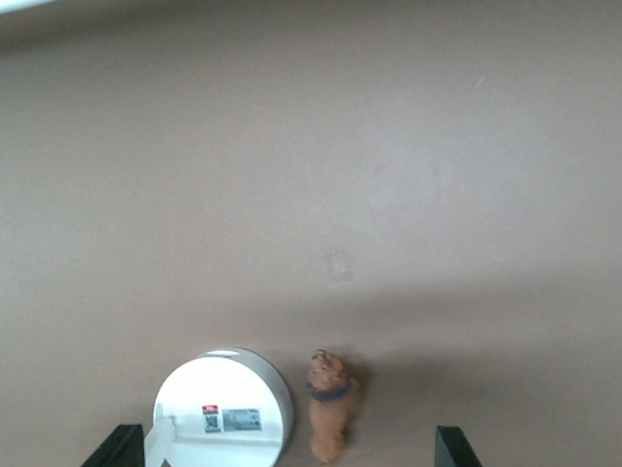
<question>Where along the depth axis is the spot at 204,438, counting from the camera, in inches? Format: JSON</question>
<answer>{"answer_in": 16.8}</answer>
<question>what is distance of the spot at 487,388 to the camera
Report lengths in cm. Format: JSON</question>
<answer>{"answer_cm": 40.5}</answer>
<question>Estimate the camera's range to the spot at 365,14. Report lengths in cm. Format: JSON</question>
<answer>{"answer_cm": 42.3}</answer>
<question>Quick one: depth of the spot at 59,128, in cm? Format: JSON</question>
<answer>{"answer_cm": 48.2}</answer>
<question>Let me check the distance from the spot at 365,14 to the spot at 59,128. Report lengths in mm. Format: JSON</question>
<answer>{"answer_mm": 306}</answer>
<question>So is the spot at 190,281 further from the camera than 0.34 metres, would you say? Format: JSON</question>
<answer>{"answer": true}</answer>
